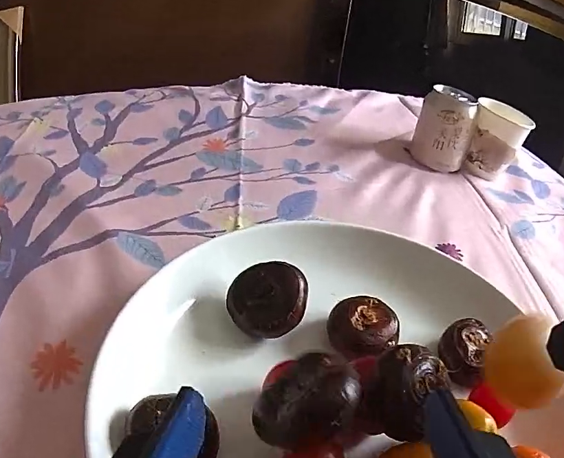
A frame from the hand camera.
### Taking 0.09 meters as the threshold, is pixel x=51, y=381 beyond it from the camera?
yes

